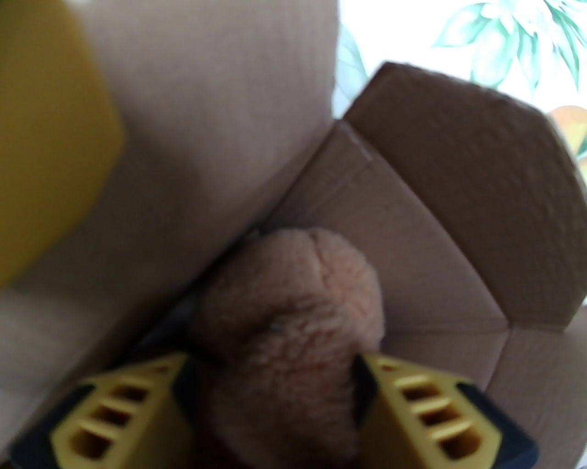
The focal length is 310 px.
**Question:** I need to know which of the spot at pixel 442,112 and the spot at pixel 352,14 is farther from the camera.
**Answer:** The spot at pixel 352,14.

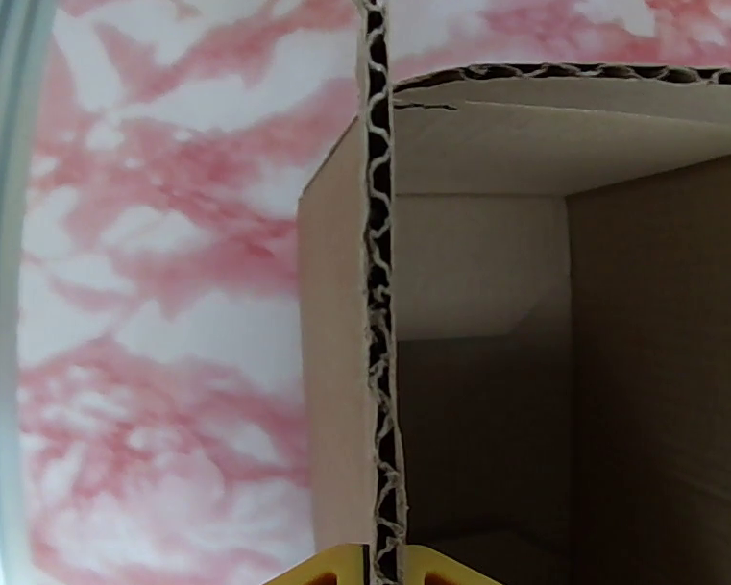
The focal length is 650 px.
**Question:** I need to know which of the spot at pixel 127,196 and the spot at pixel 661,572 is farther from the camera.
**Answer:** The spot at pixel 127,196.

